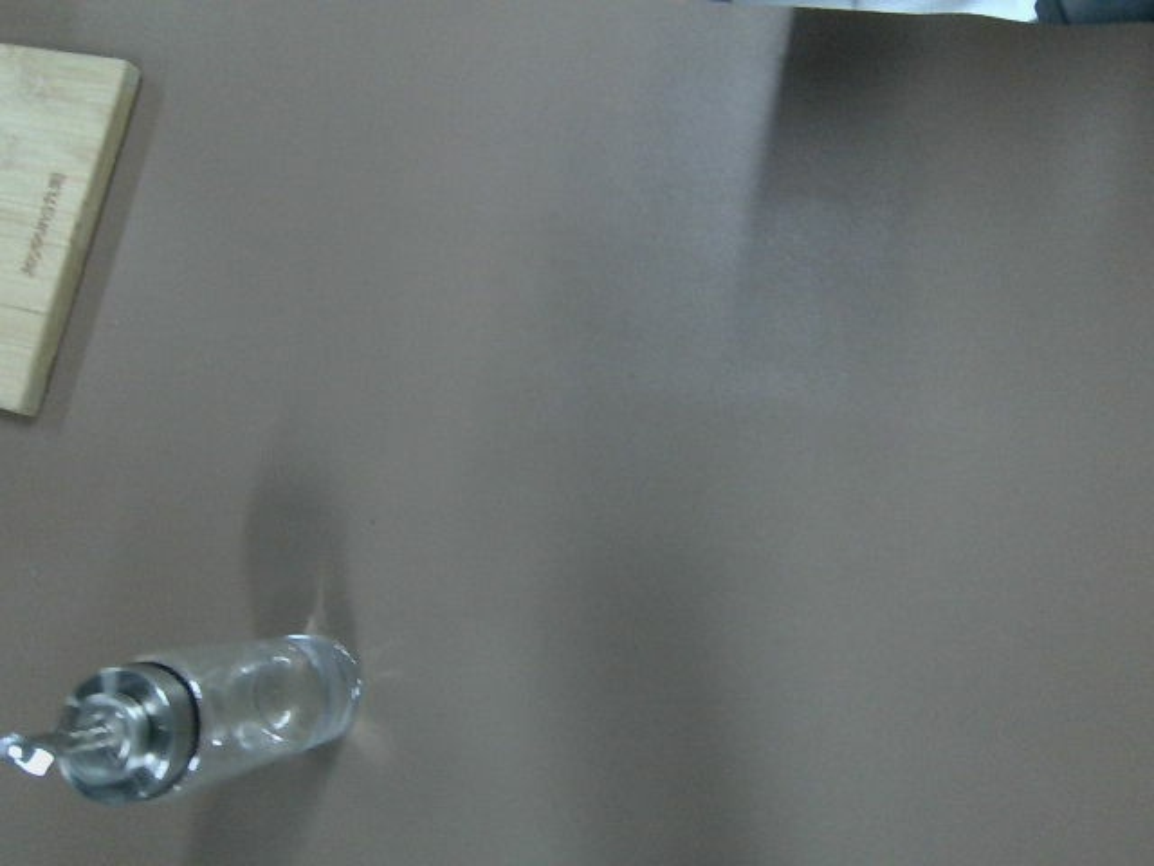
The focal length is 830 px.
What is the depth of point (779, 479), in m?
0.457
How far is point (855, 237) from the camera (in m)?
0.472
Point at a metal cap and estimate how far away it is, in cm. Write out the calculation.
Location: (141, 704)
Edges: (128, 664), (128, 801)
Apparent size = 801 - 664 = 137 px
Real size ≈ 5.1 cm
Depth = focal length × real size / apparent size = 830 × 5.1 / 137 = 30.9 cm
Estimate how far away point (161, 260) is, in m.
0.537
